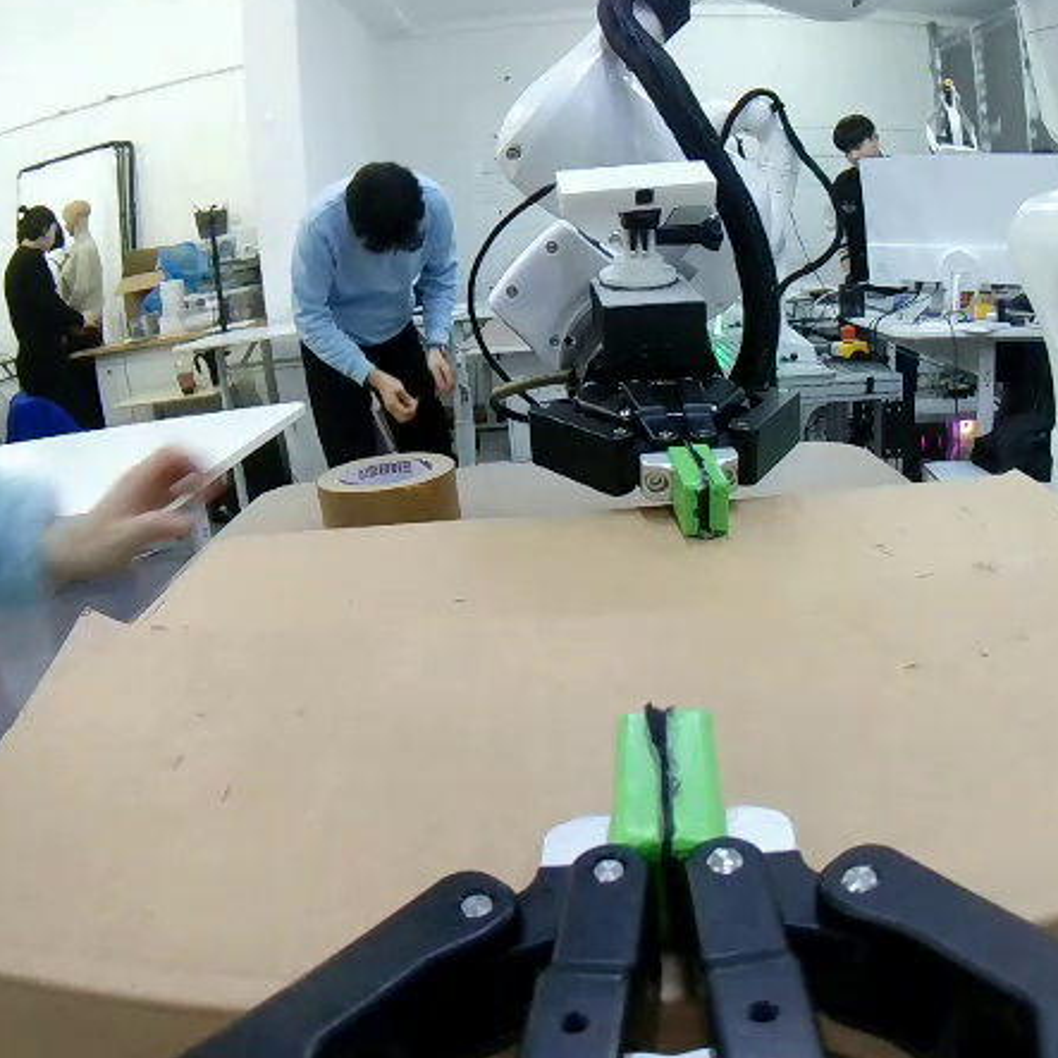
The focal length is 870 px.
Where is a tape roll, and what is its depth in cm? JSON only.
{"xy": [383, 490], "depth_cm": 60.5}
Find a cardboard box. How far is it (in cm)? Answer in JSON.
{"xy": [1004, 693], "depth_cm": 17.5}
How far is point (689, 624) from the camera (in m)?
0.24
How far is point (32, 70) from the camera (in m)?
4.29
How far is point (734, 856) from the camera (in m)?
0.10
